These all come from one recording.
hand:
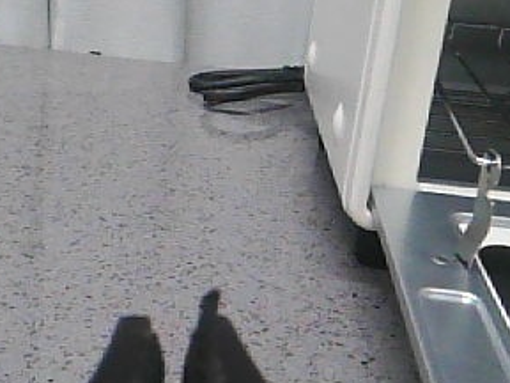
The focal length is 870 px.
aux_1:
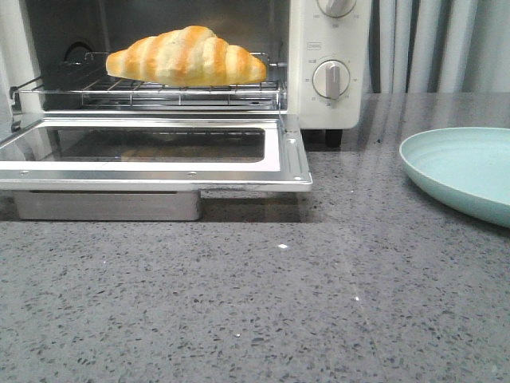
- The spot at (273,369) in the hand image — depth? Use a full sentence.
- As far as I can tell, the spot at (273,369) in the hand image is 301 mm from the camera.
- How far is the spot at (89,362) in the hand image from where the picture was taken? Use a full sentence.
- The spot at (89,362) in the hand image sits 289 mm from the camera.
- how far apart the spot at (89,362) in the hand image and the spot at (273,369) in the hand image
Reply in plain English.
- Straight-line distance, the spot at (89,362) in the hand image to the spot at (273,369) in the hand image: 62 mm.
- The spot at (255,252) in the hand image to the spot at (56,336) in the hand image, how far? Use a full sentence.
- As the crow flies, the spot at (255,252) in the hand image to the spot at (56,336) in the hand image is 107 mm.
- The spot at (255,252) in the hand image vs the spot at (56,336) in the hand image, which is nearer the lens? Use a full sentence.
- Comparing the spot at (255,252) in the hand image with the spot at (56,336) in the hand image, the nearer to the camera is the spot at (56,336) in the hand image.
